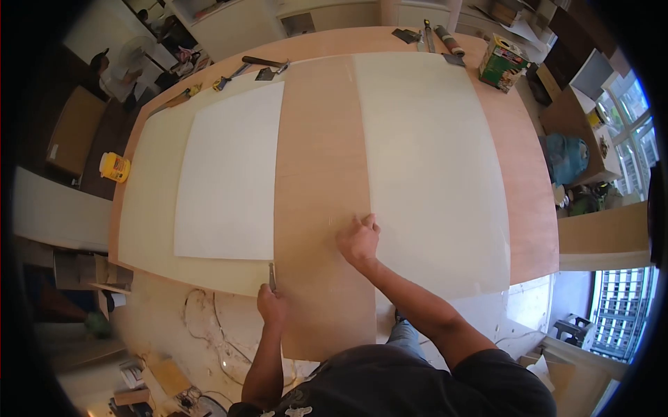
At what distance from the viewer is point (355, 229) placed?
1.583ft

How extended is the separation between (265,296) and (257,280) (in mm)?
62

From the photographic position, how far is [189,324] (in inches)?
53.10

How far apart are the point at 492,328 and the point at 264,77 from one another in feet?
6.968

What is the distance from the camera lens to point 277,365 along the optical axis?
39.8 cm

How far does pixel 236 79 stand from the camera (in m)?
0.775

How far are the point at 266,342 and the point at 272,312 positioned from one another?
0.260 ft

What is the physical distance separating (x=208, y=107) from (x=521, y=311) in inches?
98.84

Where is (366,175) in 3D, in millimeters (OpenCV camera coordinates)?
(77, -112, 599)

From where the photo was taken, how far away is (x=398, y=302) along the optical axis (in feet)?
1.276

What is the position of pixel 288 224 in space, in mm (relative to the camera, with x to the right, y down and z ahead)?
(-146, 27, 599)

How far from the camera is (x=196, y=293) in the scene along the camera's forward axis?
1334mm

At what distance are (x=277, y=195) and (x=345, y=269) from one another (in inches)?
11.52

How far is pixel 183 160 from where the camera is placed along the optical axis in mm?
696

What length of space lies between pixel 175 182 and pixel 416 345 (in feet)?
3.703

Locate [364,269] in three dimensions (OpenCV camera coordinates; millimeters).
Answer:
(52, 112, 426)

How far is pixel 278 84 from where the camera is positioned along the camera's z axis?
0.719 metres

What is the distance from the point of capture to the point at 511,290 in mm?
1135
